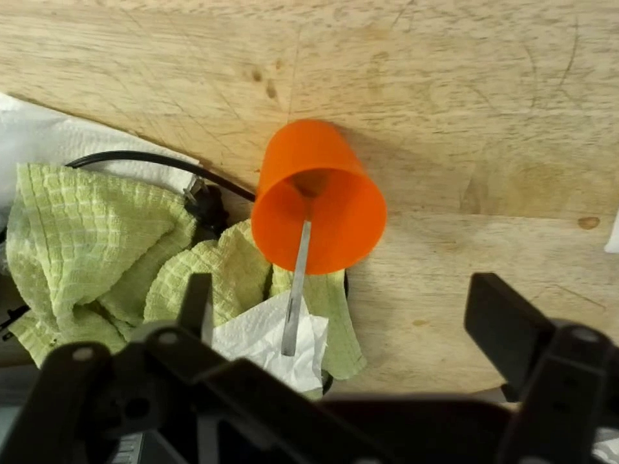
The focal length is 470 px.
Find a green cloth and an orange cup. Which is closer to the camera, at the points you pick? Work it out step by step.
Green cloth: pixel (104, 261), depth ~ 30.8 cm
Orange cup: pixel (309, 148), depth ~ 25.2 cm
Comparison: 25.2 < 30.8
Closer to the camera: orange cup
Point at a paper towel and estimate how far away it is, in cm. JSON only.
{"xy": [248, 335], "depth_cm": 32.9}
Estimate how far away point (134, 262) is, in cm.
33.7
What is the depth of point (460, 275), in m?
0.40
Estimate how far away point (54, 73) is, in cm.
29.3
